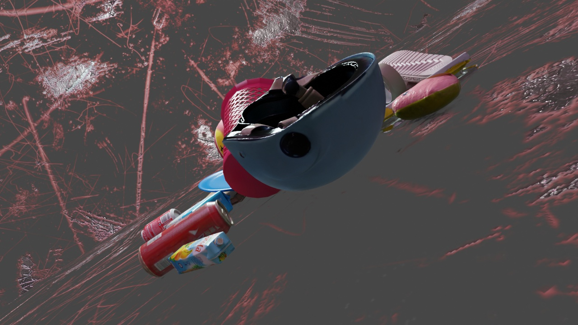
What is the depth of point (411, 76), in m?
0.717
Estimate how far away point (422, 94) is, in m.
0.623
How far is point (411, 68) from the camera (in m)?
0.907
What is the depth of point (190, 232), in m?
0.713
